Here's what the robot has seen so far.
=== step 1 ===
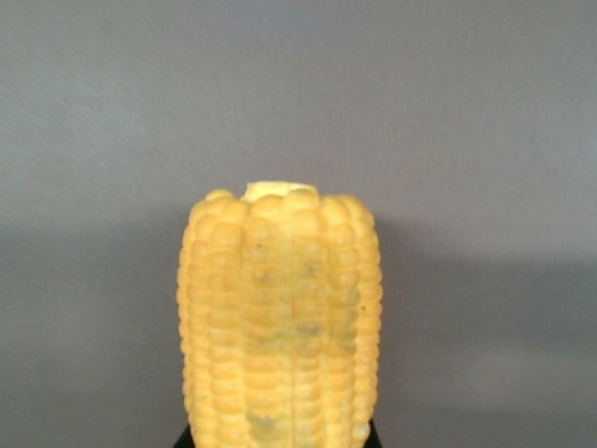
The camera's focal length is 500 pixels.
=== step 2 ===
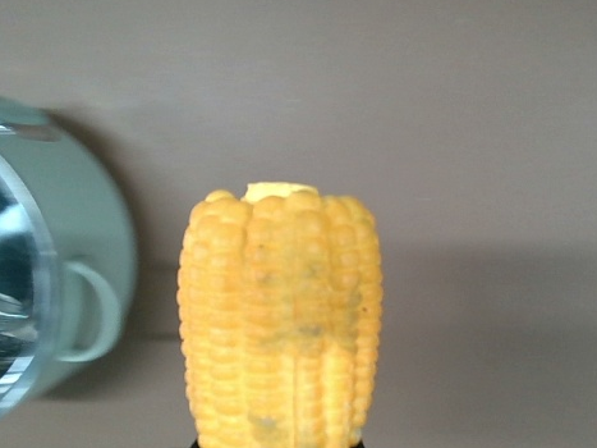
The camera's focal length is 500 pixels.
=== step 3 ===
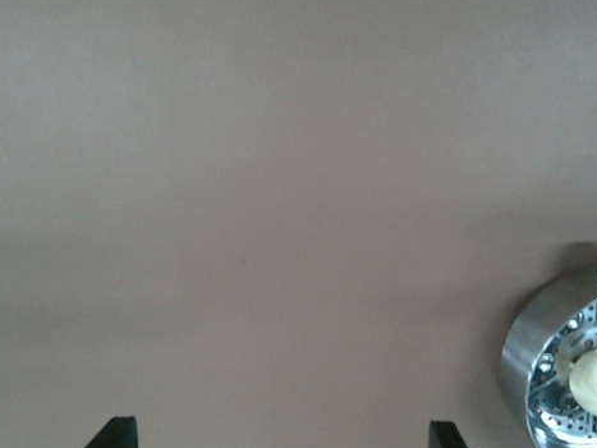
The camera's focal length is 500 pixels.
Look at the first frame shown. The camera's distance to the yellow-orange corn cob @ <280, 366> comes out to 11.0 centimetres.
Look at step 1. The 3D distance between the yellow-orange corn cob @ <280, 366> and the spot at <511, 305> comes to 10.0 centimetres.
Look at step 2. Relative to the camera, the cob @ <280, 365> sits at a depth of 11.0 centimetres.
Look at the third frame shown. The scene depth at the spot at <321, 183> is 53.7 centimetres.
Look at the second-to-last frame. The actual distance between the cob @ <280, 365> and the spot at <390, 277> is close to 33.6 centimetres.
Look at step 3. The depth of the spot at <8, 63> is 52.7 centimetres.
